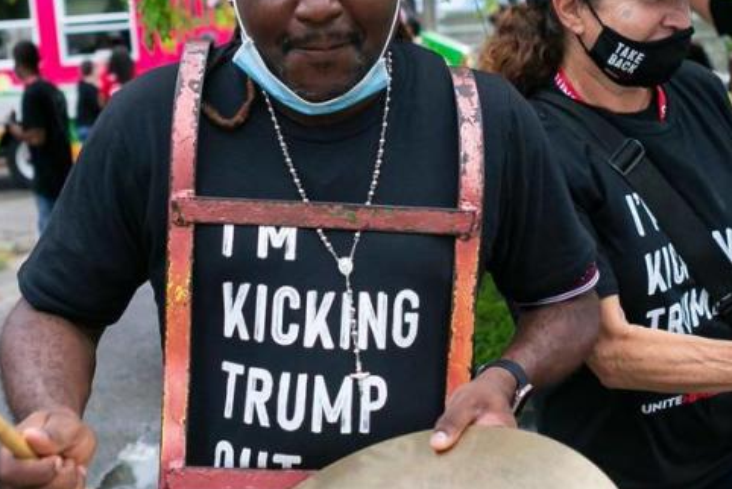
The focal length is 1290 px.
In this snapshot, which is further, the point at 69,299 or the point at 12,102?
the point at 12,102

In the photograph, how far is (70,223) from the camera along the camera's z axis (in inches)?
70.2

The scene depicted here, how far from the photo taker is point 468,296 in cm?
172

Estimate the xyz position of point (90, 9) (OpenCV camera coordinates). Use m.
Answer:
(-3.52, -3.01, 16.76)

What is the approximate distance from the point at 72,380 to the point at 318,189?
1.37 ft

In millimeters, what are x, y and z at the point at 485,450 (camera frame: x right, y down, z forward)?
(139, 240, 1498)

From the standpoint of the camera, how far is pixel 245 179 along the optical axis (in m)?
1.74

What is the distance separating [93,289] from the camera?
1.79 meters

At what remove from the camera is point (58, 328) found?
1791 millimetres

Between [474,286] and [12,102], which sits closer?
[474,286]

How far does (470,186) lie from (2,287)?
31.1ft

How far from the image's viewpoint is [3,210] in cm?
1603

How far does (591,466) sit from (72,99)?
52.7ft

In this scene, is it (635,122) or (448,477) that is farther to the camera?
(635,122)

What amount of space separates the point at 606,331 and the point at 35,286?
0.98 m

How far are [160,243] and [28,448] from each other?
424 millimetres

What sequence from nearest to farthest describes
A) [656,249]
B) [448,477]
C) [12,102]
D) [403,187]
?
[448,477], [403,187], [656,249], [12,102]

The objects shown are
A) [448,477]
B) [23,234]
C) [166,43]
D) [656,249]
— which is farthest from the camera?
[23,234]

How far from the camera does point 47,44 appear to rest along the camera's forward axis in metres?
16.8

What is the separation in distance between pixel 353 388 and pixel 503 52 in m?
1.07

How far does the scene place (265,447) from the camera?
177cm

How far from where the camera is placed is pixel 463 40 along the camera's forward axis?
23.4 meters

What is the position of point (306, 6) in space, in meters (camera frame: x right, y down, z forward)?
(-0.08, -0.30, 1.64)
